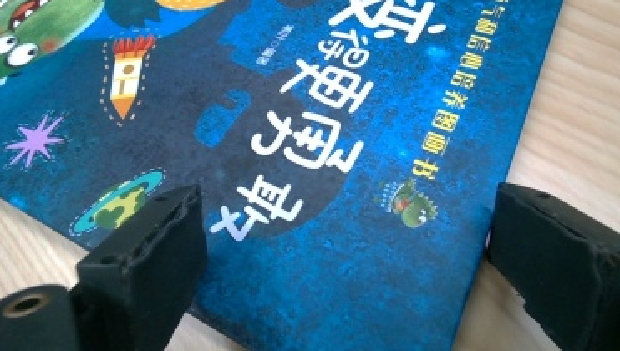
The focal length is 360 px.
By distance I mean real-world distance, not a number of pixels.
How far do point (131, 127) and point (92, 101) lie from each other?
0.073 feet

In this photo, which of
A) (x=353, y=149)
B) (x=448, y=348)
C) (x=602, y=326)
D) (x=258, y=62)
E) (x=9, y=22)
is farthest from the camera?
(x=9, y=22)

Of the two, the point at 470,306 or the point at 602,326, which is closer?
the point at 602,326

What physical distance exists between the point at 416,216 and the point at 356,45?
6.4 centimetres

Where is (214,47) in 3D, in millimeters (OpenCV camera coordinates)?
(-34, -46, 131)

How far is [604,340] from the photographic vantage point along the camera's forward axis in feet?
0.190

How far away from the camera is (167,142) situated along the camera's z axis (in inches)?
4.29

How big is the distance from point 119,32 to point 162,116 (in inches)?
2.18

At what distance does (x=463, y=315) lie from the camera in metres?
0.093

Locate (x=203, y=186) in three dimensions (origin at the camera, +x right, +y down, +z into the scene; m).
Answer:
(-0.030, 0.003, 0.101)

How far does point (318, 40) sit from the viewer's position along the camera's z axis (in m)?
0.126

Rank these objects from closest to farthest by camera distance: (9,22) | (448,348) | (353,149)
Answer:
(448,348) < (353,149) < (9,22)

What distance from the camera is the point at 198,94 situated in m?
0.119

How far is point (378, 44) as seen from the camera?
0.123m

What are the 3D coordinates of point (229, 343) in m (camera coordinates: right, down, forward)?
(-0.020, 0.041, 0.089)

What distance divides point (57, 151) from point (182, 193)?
0.195 feet

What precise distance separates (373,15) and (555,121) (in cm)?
7.2

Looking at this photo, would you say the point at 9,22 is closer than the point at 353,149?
No

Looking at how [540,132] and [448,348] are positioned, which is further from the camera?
[540,132]

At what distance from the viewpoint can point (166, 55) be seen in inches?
5.19

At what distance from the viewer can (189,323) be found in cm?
9.2

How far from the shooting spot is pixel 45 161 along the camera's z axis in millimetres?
111

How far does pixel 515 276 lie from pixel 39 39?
0.616 feet
